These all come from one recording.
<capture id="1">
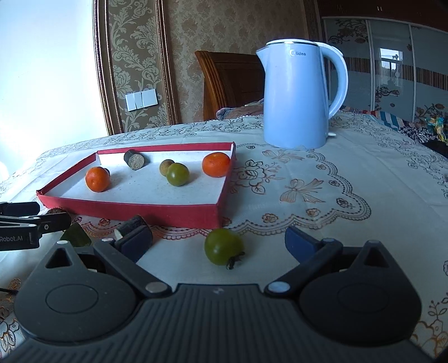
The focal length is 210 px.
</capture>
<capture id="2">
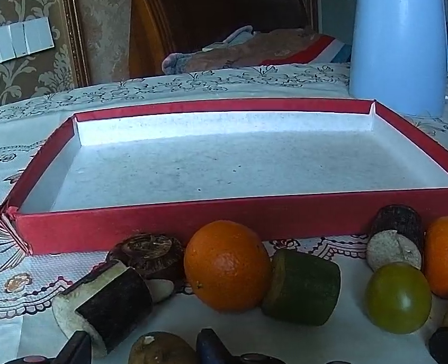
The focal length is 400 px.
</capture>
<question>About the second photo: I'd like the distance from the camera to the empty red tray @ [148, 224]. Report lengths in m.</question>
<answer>about 0.210 meters</answer>
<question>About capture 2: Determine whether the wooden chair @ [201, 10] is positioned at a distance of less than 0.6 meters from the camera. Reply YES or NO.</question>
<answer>NO</answer>
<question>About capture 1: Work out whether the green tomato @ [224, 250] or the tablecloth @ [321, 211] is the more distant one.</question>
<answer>the tablecloth</answer>
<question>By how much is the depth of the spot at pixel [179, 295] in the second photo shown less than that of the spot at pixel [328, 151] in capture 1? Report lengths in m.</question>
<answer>0.182 meters</answer>
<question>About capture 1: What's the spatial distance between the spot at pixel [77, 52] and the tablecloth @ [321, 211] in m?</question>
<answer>about 1.120 meters</answer>
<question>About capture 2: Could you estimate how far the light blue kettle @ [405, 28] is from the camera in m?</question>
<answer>about 0.457 meters</answer>
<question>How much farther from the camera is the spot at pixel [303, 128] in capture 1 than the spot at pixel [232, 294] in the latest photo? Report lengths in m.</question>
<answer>0.218 meters</answer>
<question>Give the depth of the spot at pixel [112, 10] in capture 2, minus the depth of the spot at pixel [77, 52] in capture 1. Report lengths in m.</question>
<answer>0.491 meters</answer>
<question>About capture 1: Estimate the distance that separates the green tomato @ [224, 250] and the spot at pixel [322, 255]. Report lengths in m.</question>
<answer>about 0.101 meters</answer>
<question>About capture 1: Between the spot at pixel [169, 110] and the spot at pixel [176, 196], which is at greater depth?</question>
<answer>the spot at pixel [169, 110]</answer>
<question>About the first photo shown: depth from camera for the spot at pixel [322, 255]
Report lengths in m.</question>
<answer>about 0.073 meters</answer>
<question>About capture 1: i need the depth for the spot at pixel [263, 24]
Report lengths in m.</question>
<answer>about 1.514 meters</answer>
